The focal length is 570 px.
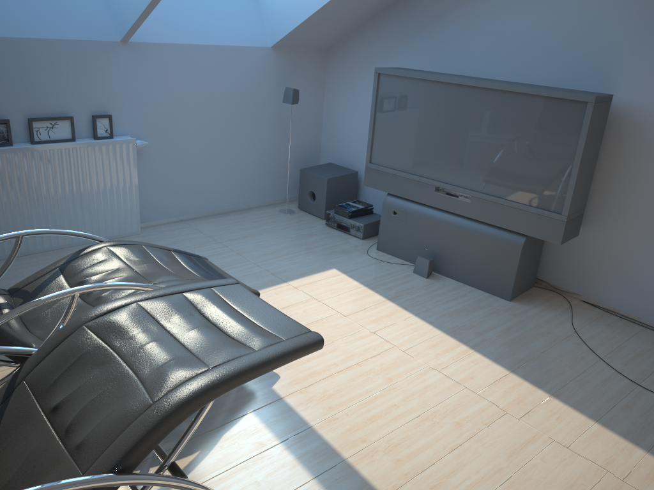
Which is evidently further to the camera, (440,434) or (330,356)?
(330,356)

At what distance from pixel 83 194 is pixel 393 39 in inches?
113

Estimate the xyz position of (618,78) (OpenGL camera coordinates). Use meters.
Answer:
(1.86, 1.06, -3.62)

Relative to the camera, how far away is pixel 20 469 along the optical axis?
1.71 meters

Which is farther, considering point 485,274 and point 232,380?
point 485,274

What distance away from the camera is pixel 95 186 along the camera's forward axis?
4323mm

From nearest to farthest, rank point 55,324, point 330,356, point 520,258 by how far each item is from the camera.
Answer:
point 55,324 < point 330,356 < point 520,258

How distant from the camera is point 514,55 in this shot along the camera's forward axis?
412 centimetres

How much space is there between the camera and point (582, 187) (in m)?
3.67

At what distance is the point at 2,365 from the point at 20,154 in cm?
216

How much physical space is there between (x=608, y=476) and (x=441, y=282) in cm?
194

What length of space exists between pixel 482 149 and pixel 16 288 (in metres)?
2.99

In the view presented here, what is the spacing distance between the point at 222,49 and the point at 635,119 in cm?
321

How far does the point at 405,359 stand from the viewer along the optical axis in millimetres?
3198

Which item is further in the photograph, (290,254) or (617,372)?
(290,254)

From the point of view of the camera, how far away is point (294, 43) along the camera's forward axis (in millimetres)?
5174

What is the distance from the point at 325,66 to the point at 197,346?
4.27 meters

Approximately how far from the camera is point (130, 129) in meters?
4.49

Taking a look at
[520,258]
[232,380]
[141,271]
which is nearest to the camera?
[232,380]

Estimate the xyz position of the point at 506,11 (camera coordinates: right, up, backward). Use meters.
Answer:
(1.30, 1.69, -4.10)

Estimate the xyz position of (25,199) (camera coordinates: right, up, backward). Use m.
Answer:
(-2.14, 0.32, -4.02)

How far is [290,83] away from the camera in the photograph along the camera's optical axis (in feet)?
17.7

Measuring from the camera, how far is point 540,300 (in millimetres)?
4044
